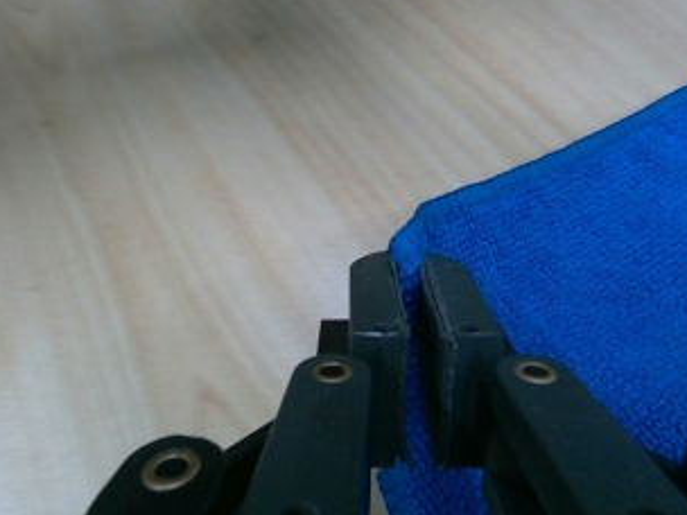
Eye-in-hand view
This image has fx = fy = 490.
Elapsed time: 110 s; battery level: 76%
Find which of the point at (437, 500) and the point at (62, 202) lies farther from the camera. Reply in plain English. The point at (62, 202).
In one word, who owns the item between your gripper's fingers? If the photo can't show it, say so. Unknown
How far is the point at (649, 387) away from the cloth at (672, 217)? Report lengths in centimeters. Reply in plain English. ~5.4 cm
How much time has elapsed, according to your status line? 110 s
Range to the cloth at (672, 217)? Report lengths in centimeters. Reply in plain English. Maybe 12.4 cm.
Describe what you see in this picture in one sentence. A black two-fingered gripper is at the corner of a blue cloth lying on a pale wooden surface.
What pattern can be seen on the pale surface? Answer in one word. Woodgrain
